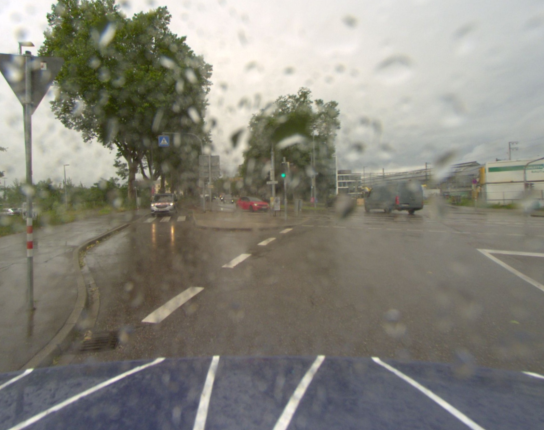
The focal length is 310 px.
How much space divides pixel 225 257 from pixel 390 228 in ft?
30.0

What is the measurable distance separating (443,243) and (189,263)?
7561 mm

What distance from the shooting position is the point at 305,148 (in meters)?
55.7

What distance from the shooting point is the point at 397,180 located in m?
25.7

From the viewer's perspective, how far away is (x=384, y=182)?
27.9 metres

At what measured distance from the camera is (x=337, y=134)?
58339 mm

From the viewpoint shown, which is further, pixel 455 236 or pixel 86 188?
pixel 86 188

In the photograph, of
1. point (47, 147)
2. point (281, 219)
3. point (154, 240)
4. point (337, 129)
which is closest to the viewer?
point (47, 147)

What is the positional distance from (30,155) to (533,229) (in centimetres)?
2238

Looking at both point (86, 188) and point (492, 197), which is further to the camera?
point (492, 197)

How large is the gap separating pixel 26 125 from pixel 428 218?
25777mm

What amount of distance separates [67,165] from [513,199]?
5319cm

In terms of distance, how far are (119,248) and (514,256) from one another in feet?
34.6

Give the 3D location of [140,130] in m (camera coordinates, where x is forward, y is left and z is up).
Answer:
(34.70, 15.92, 10.15)

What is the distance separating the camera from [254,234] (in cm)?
1275

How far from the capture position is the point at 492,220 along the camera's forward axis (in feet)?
154

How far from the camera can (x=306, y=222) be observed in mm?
17573

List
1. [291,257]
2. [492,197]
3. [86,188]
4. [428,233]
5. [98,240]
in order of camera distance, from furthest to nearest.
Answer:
[492,197]
[86,188]
[428,233]
[98,240]
[291,257]

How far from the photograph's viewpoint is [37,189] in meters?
32.9

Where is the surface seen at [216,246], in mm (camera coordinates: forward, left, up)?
(9647, 1821, -993)

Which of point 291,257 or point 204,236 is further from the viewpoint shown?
point 204,236

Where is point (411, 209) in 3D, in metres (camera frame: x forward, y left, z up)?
(24.73, -9.70, 0.44)

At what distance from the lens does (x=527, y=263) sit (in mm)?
7865
